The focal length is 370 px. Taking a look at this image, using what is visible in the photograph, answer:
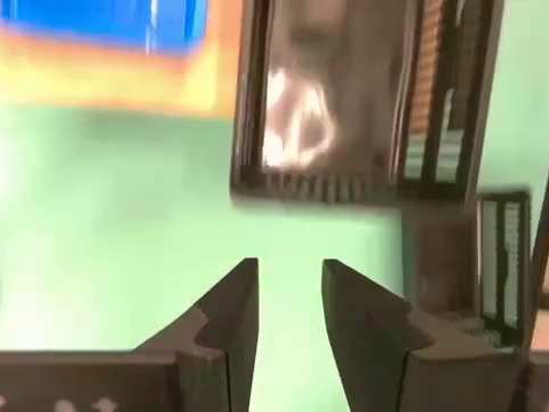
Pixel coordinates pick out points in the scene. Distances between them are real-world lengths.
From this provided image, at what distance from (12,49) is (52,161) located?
163mm

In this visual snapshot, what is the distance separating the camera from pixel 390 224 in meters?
0.379

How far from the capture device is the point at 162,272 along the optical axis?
1.147ft

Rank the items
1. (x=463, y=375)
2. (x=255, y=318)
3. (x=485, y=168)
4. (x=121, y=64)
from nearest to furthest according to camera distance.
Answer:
(x=463, y=375) → (x=255, y=318) → (x=121, y=64) → (x=485, y=168)

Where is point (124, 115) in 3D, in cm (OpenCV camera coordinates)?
(-13.5, -8.2, 32.7)

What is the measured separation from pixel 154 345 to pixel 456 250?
1.289ft

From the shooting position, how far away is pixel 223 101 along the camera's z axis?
0.198 meters

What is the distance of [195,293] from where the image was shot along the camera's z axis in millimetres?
357

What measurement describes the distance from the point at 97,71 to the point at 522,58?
1.296ft

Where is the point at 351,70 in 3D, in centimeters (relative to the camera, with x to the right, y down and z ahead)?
(4.3, -7.5, 20.8)

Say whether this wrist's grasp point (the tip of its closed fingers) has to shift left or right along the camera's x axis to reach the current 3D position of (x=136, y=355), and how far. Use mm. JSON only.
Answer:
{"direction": "left", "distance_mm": 18}

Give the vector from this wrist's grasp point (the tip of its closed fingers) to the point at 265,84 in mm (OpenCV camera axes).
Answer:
(-10, -86, 90)

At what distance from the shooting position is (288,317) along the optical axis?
0.374 m

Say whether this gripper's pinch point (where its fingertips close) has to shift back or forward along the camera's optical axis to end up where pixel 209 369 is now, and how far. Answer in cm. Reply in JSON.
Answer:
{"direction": "back", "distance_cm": 6.4}

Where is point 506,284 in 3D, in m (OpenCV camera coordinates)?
(0.224, 0.076, 0.366)

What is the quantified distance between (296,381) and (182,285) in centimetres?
15.7

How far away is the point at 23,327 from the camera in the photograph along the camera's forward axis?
1.101ft

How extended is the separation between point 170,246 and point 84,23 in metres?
0.241

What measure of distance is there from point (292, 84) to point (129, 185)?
20.0 cm

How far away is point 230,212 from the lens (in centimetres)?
35.3

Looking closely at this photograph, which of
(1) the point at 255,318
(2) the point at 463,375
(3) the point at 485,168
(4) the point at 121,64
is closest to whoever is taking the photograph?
(2) the point at 463,375

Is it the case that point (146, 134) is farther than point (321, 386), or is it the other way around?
point (321, 386)

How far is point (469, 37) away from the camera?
0.585 ft

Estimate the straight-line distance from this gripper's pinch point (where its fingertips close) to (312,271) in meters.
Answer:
0.268

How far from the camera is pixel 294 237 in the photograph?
1.198 ft

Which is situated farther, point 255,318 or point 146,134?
point 146,134
